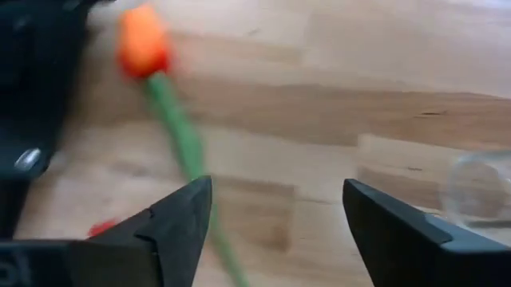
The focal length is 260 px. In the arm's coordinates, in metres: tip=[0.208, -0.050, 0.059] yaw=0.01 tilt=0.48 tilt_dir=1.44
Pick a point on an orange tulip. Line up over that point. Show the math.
Orange tulip: pixel (142, 44)
Going straight down, the gripper lands at: (265, 186)
Gap right in the picture ≈ -0.080 m
Gap up in the picture ≈ 0.092 m
Picture right, in the arm's axes = (cos(yaw), sin(yaw)) = (cos(0.01), sin(0.01)) = (1.000, 0.010)
Picture up, in the arm's axes = (-sin(yaw), cos(yaw)) = (-0.010, 1.000)
Move = gap right · picture right + gap up · picture up = -0.080 · (1.000, 0.010) + 0.092 · (-0.010, 1.000) = (-0.081, 0.091) m
New position = tip + move = (0.208, -0.050) + (-0.081, 0.091) = (0.127, 0.041) m
Length of the move = √((-0.081)² + 0.091²) = 0.122 m
Lined up already (within 0.02 m)? 0.122 ≥ 0.02, so no
